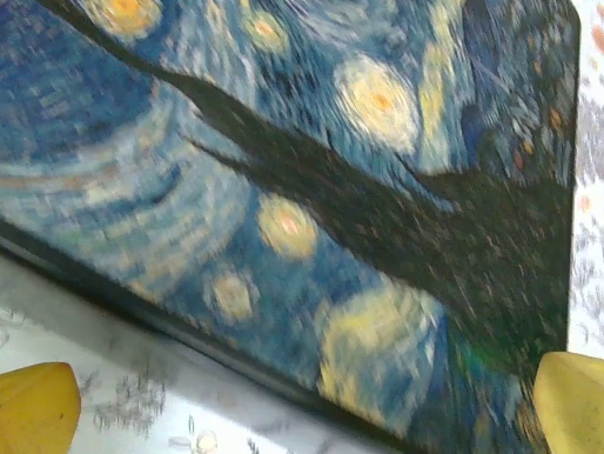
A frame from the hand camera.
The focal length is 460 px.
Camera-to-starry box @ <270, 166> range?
11.0 cm
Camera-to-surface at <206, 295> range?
9.3 cm
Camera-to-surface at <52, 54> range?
9.2 cm
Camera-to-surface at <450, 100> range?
15.3 cm
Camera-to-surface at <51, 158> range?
8.6 cm
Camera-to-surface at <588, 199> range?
35.0 cm
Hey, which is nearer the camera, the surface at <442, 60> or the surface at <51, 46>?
the surface at <51, 46>
